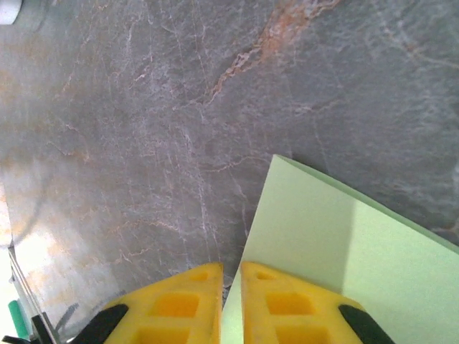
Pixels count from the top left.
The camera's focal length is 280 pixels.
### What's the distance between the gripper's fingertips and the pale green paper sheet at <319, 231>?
1.5 in

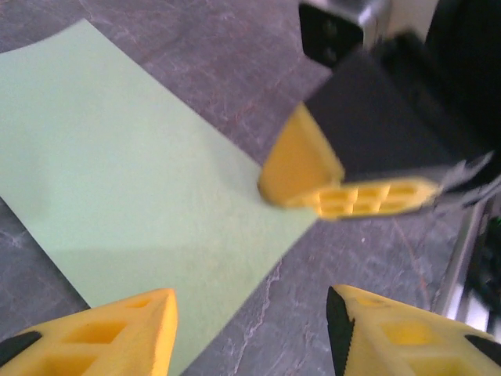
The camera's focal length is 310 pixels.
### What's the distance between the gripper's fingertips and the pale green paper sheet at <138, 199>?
3.9 in

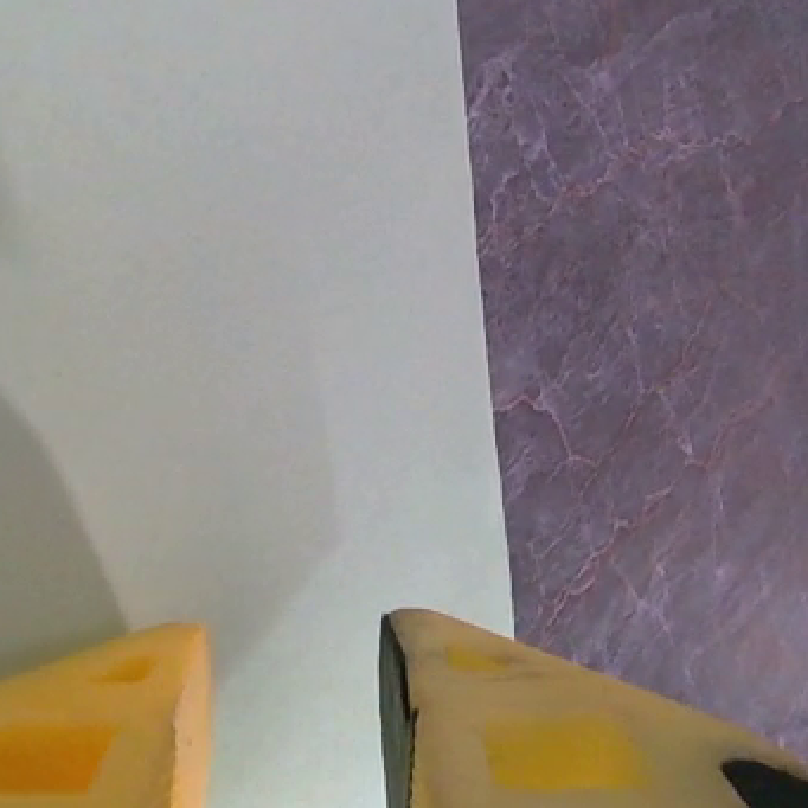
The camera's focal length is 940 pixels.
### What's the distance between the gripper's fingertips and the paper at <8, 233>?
2.0 in

